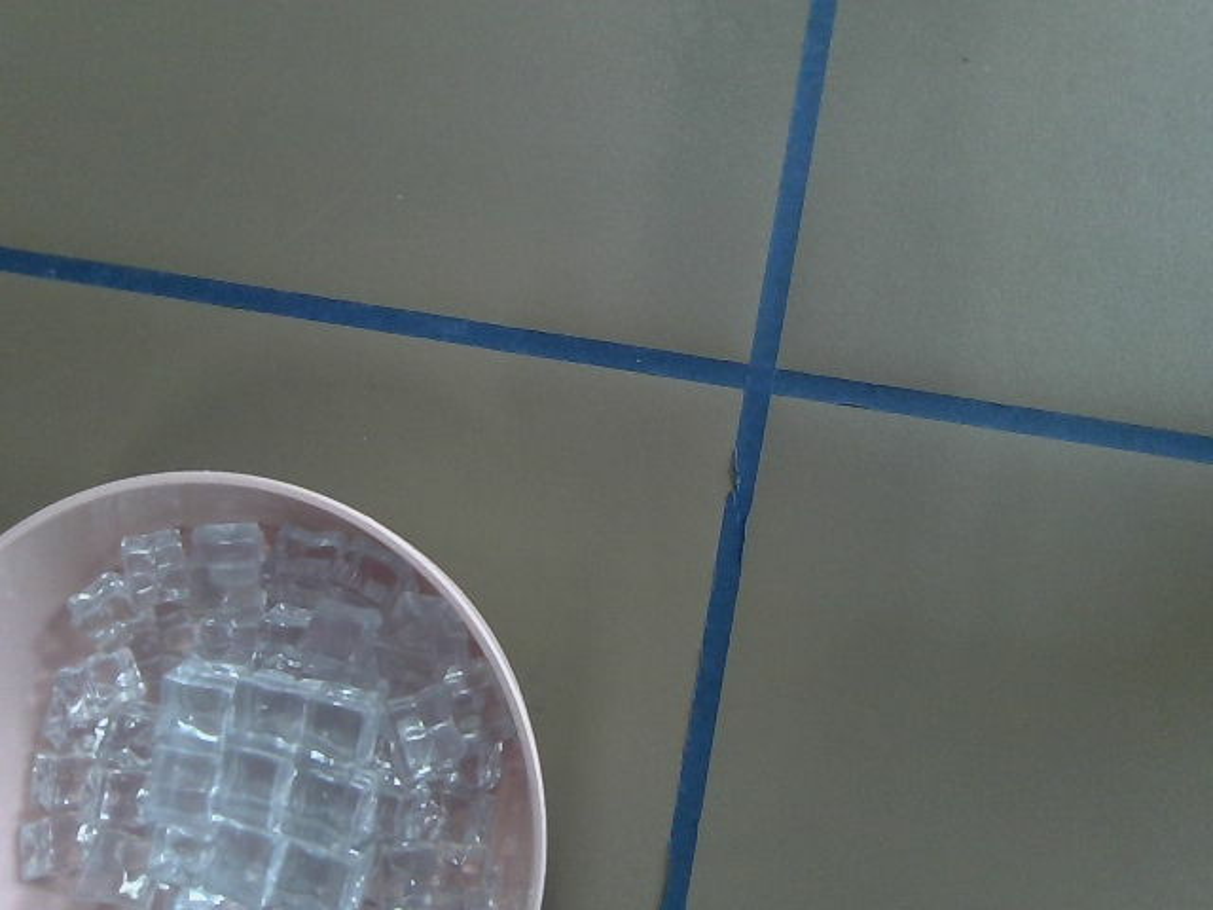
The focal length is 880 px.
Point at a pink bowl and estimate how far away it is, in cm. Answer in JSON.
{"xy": [61, 545], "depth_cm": 27.1}
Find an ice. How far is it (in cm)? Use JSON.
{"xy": [48, 842], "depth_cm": 29.6}
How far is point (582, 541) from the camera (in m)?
0.340
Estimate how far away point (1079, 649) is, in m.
0.327
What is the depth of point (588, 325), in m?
0.344
